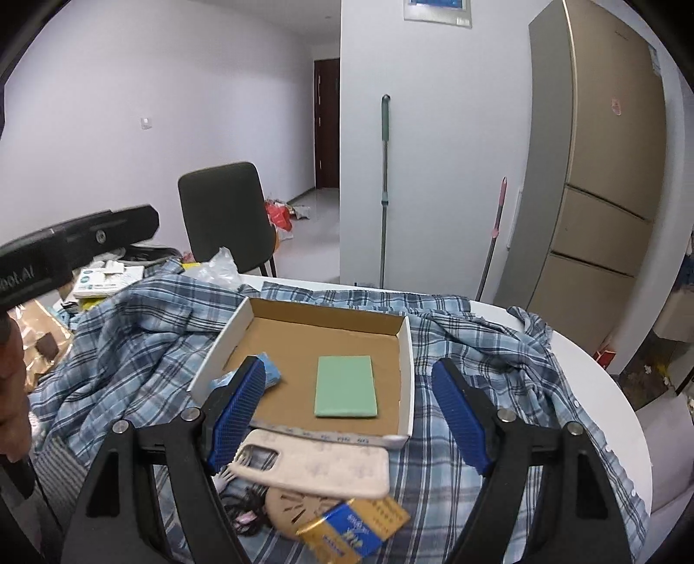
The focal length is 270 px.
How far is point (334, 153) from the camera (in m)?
3.688
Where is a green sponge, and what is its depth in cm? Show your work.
Position in the image: (345, 392)
Edge pixels: (316, 386), (374, 386)
Size in pixels = 374 - 316 = 58 px
True size ≈ 6.9 cm
Distance from the camera = focal length · true size / size in pixels = 270 · 6.9 / 58 = 32.1 cm
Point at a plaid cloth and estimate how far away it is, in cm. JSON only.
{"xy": [141, 345], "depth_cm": 30.6}
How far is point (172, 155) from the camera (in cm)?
145.3
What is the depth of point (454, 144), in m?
1.054
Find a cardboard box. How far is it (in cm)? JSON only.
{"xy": [295, 333], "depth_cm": 38.4}
